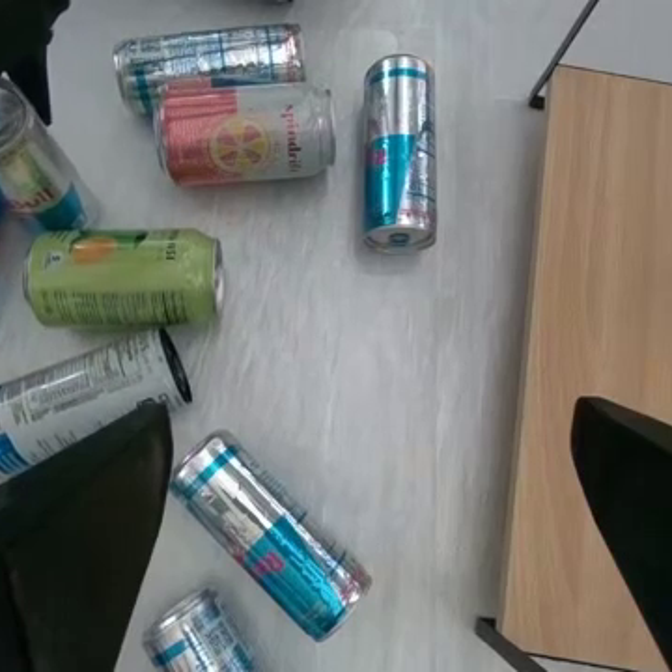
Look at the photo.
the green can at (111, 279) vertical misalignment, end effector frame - Down 5 cm.
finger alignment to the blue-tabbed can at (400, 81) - Right 5 cm and up 7 cm.
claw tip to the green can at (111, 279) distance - 31 cm.
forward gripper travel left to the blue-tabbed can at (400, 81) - 38 cm.
